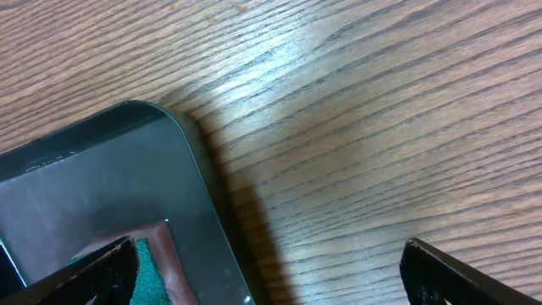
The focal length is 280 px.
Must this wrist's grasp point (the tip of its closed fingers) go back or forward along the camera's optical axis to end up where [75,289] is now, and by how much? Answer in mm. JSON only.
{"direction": "back", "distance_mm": 29}

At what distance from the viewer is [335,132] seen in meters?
0.163

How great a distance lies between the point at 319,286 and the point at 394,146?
0.104 m

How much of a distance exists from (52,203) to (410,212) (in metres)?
0.237

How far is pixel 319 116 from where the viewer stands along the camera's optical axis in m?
0.162

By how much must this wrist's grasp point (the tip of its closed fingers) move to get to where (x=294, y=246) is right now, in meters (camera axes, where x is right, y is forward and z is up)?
(0.017, 0.084, -0.027)

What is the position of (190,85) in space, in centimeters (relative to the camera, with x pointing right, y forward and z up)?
(-4.7, 16.6, 4.0)

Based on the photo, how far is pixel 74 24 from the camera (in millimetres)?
166

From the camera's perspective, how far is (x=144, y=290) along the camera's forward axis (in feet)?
0.530

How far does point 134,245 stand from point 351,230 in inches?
5.02

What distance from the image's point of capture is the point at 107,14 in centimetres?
16.3

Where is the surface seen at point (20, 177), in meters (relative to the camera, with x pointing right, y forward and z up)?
(-0.169, 0.186, -0.018)

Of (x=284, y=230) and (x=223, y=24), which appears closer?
(x=223, y=24)

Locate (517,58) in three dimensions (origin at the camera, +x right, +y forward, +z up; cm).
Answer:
(13.3, 14.6, 5.0)

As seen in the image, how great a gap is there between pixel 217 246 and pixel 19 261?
0.491 ft

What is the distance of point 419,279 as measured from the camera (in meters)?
0.084

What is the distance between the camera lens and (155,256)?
176 mm

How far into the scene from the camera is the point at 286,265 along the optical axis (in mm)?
182

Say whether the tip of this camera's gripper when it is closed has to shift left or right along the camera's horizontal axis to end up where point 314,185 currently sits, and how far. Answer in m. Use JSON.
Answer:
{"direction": "right", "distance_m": 0.029}

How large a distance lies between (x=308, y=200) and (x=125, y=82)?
135 mm

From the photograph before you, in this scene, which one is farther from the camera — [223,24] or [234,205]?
[234,205]

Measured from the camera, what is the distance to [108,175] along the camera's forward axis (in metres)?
0.180

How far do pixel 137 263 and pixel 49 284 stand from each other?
0.119 feet

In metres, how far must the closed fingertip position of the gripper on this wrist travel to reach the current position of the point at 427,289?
0.050
